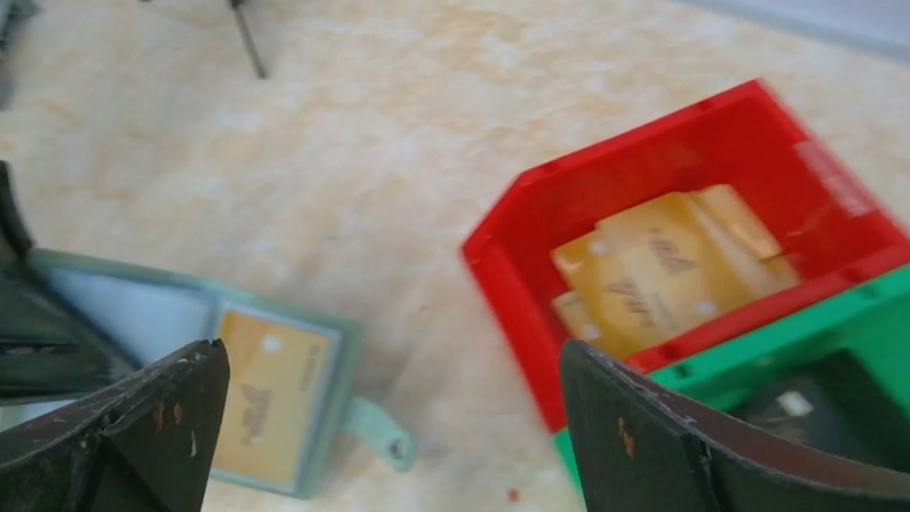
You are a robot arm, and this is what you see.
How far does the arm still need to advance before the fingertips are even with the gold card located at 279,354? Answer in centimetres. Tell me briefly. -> Roughly 6.8 centimeters ahead of the tips.
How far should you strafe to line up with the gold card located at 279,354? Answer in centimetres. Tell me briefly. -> 5.5 centimeters left.
